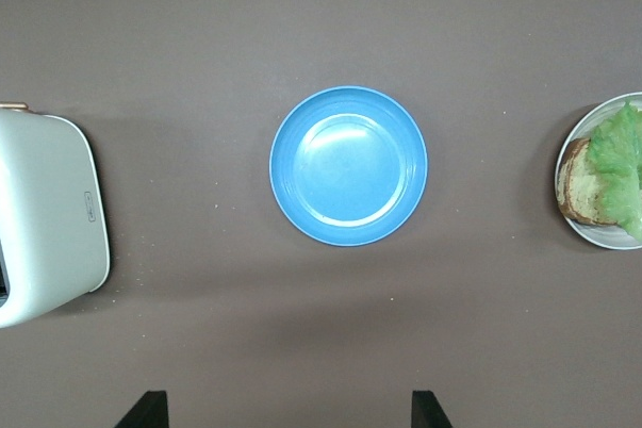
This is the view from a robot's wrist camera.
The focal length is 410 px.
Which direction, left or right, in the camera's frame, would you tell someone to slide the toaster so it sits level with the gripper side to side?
Right.
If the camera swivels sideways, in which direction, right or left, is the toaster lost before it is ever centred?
Right.
